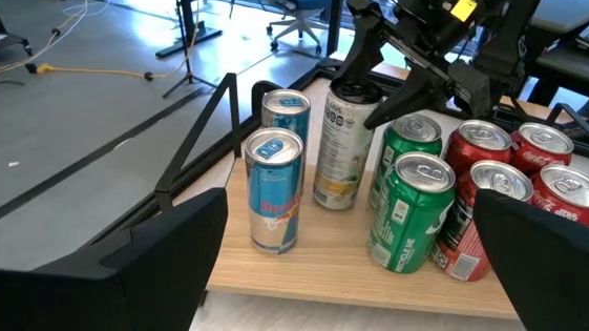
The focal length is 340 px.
Question: If the photo were flipped vertically, which side would the green can at (417, 187) be on, right or left?
Answer: Right

Question: A horizontal scan of the image sees the green can at (417, 187) before the silver-blue can at (275, 147). At which edge, left or right, does the scan finish?
Answer: Left

